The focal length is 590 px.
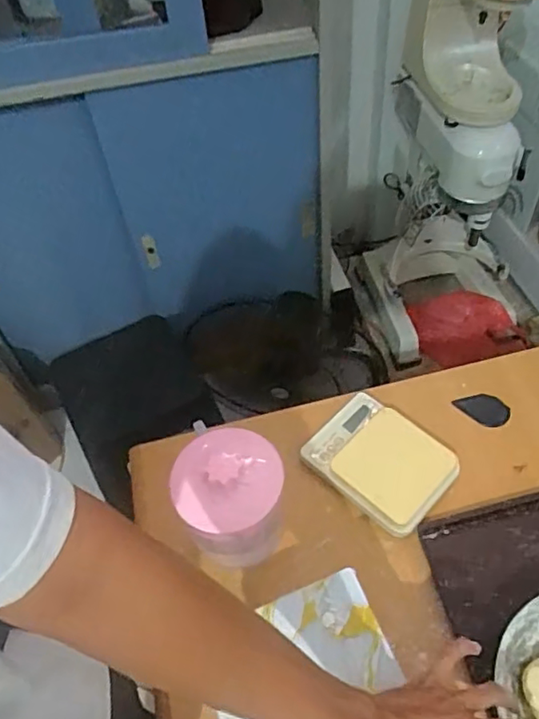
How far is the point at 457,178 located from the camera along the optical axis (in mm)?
1391

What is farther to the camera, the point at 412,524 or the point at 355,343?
the point at 355,343

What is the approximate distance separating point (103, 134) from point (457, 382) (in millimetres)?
817

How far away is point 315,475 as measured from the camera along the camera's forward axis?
0.774 meters

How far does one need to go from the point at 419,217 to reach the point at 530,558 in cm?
102.8

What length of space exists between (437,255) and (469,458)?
1106 mm

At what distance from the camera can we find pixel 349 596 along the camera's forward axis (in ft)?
1.815

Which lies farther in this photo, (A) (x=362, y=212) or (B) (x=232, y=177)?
(A) (x=362, y=212)

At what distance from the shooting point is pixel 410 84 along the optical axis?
1.471 meters

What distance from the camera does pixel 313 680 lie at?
39.5 centimetres

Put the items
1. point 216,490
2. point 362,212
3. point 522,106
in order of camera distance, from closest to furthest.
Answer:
point 216,490, point 522,106, point 362,212

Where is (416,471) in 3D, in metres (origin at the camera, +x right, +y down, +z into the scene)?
(0.188, 0.142, 0.744)

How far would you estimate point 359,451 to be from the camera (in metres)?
0.775

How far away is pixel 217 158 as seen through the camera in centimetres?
134.5

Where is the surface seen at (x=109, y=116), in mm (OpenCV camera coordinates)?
(-299, -458, 1133)

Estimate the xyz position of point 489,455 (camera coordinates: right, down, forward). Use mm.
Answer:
(302, 132, 794)

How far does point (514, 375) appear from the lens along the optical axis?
845mm

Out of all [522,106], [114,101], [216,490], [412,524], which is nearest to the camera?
[216,490]

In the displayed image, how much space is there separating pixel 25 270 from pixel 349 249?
1.060 meters

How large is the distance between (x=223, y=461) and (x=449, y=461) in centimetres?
30.1

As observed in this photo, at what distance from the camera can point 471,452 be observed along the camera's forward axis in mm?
801

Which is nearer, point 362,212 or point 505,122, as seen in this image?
point 505,122

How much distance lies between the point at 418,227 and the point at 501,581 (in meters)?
1.063
